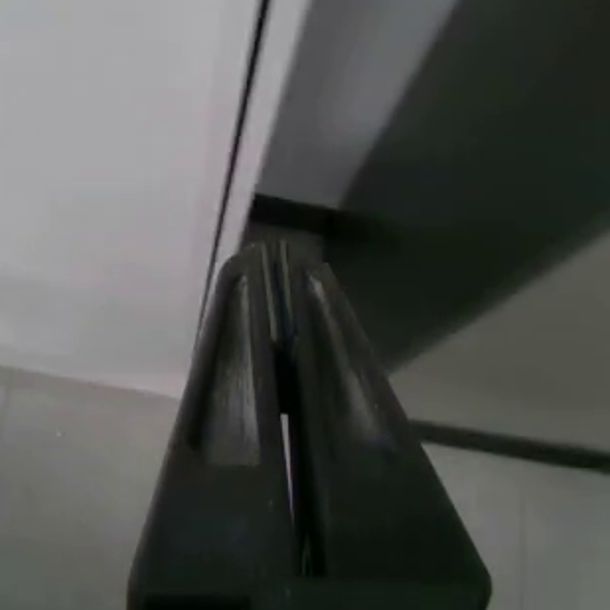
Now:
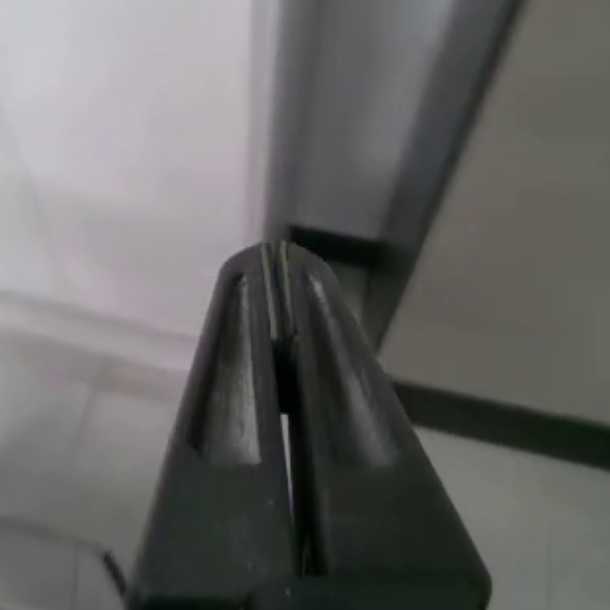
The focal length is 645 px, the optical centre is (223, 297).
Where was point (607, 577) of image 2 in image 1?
[577, 592]
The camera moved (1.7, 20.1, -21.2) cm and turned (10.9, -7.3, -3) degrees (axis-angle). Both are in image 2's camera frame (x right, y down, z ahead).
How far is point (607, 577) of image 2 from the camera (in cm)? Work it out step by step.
Match in image 1: (577, 592)
Lens distortion: too large to triangulate
Depth: about 98.3 cm
